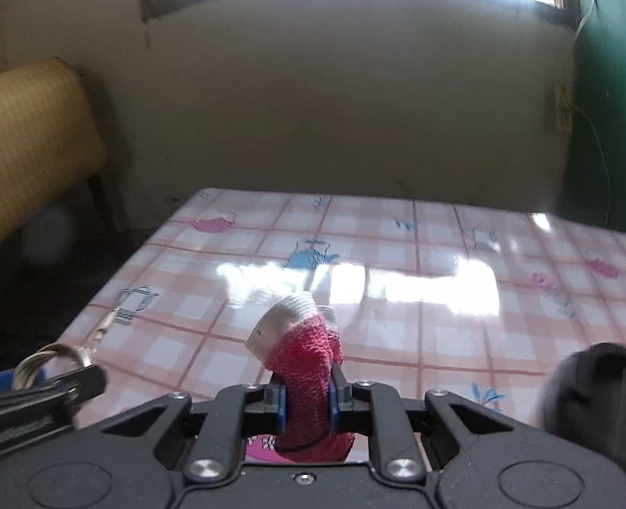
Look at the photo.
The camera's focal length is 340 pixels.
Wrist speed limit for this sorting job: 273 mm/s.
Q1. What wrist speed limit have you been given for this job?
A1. 273 mm/s

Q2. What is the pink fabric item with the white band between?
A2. Your gripper's jaws

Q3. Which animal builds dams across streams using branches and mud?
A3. The beaver

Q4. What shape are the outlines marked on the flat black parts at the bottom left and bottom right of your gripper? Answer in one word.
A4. Oval

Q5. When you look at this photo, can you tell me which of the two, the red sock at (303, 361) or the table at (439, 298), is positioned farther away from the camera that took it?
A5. table

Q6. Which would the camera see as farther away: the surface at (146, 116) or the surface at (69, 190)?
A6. surface at (146, 116)

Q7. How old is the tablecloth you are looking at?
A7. I can't tell the tablecloth's age from a photo.

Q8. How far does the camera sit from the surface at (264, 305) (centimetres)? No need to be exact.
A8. 31

